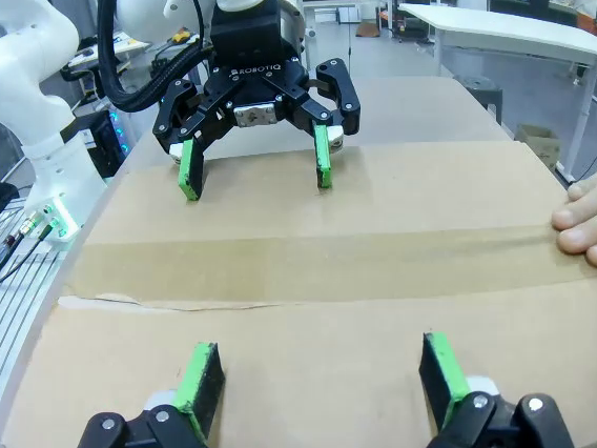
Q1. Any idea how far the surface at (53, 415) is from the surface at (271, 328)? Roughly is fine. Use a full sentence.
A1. In the real scene, the surface at (53, 415) and the surface at (271, 328) are separated by 11 cm, point to point.

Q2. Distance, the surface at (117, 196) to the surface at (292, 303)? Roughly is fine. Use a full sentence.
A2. The estimated distance from the surface at (292, 303) to the surface at (117, 196) is 18 cm.

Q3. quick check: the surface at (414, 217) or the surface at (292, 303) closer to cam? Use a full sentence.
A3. Comparing the surface at (414, 217) and the surface at (292, 303), the smaller distance from the camera belongs to the surface at (292, 303).

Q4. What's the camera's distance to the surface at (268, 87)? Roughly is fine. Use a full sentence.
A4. The surface at (268, 87) sits 27 cm from the camera.

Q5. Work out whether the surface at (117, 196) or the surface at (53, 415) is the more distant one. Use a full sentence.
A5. Ranking the surface at (117, 196) and the surface at (53, 415) by depth, the farther comes out as the surface at (117, 196).

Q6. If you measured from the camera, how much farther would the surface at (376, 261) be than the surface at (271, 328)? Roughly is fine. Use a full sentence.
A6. The depth of the surface at (376, 261) exceeds that of the surface at (271, 328) by 4 cm.

